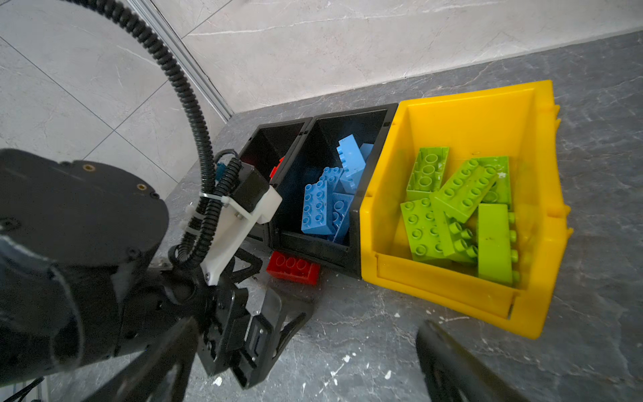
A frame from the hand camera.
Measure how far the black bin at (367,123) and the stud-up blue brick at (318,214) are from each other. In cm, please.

Around 12.2 cm.

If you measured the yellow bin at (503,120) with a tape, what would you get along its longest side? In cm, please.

Around 18.9 cm.

